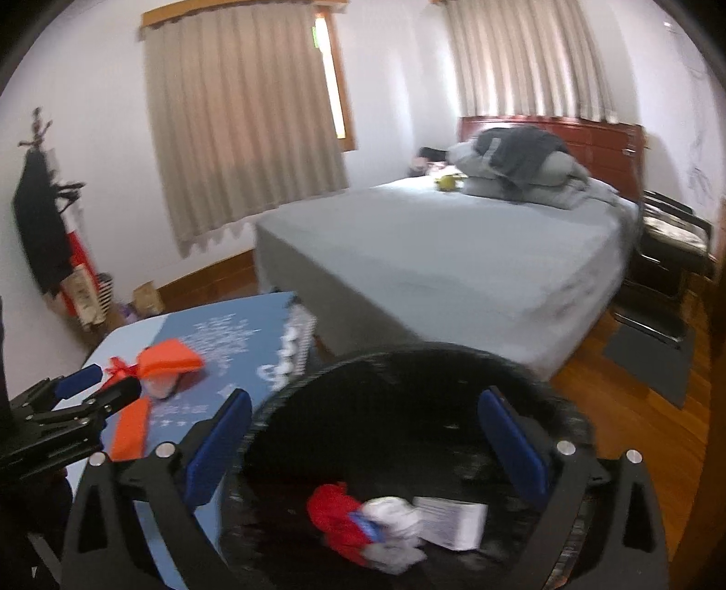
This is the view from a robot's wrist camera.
Q: Which is further off, pixel 386,168 or pixel 179,472? Tell me briefly.
A: Pixel 386,168.
Q: Is pixel 250,221 more distant from the camera than 40 in? Reply YES or NO.
A: YES
Q: how far away is pixel 563,297 from the camera in this shot
A rough figure will do. Answer in a sentence.
A: It's roughly 23 in from the lens.
